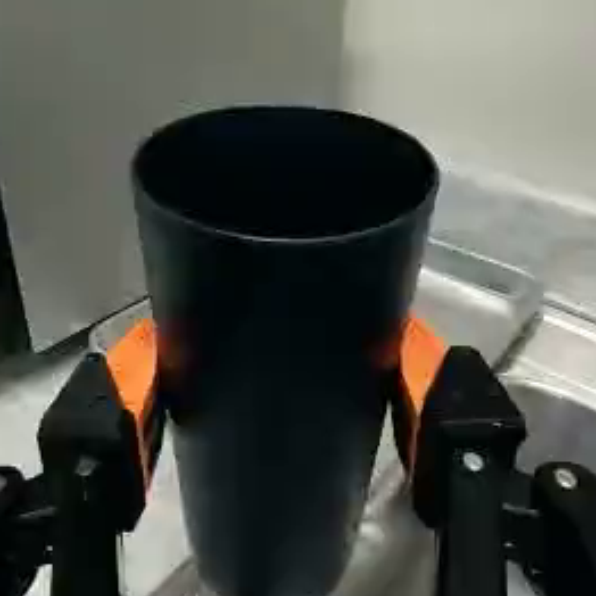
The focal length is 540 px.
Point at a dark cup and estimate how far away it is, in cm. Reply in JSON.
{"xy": [280, 214], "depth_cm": 18.6}
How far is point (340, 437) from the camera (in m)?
0.141
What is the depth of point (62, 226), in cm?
34.2
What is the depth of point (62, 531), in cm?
10.7
